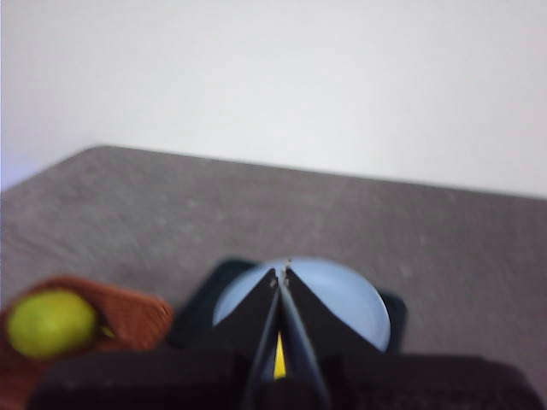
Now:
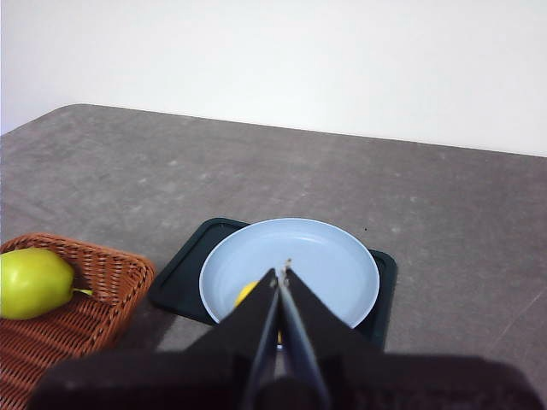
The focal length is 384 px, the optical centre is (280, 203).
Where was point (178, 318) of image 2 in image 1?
hidden
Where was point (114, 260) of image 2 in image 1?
[134, 302]
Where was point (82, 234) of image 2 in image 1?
[104, 274]
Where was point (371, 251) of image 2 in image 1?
[381, 292]
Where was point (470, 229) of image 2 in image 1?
[479, 271]
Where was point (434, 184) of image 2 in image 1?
[443, 226]
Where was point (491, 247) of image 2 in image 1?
[500, 289]
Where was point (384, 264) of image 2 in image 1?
[394, 305]
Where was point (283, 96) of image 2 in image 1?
[295, 140]
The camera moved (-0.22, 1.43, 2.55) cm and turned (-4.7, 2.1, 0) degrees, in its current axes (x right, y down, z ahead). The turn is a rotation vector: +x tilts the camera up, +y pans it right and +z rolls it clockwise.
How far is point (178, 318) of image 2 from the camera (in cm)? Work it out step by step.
Same point in image 1: hidden, so can't triangulate
Estimated depth ≈ 42.3 cm
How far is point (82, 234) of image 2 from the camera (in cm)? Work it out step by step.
Same point in image 1: (104, 274)
Lens distortion: small
Corrected for the turn = (104, 274) rotated by (4.7, -2.1, 0) degrees = (89, 243)
Disparity in y = 243 - 234 = 9 px, too small to triangulate
Estimated depth ≈ 54.9 cm
